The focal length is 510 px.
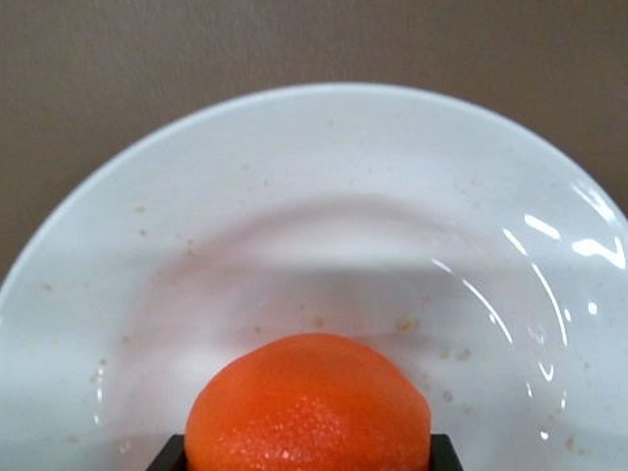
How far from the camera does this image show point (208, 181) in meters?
0.151

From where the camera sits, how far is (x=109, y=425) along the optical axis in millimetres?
168

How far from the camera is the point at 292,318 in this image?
7.12 inches

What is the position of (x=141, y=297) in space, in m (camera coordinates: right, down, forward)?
(-0.054, 0.020, 0.160)

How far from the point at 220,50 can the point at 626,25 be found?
13.8cm

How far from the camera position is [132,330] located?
0.163m

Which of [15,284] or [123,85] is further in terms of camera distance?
[123,85]

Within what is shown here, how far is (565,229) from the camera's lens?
148 mm

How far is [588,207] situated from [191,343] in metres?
0.130

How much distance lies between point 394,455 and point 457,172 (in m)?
0.082

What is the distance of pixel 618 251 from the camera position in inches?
5.74

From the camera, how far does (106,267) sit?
0.504 feet

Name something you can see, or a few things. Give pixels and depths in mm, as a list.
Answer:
- orange (308, 449): 120 mm
- white plate (351, 219): 164 mm

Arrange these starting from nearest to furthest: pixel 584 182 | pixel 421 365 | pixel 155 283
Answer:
pixel 584 182
pixel 155 283
pixel 421 365

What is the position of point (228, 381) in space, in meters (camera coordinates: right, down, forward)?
(-0.023, 0.040, 0.138)

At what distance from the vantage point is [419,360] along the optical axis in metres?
0.183

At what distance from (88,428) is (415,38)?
0.167 metres

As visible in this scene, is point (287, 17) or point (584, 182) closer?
point (584, 182)
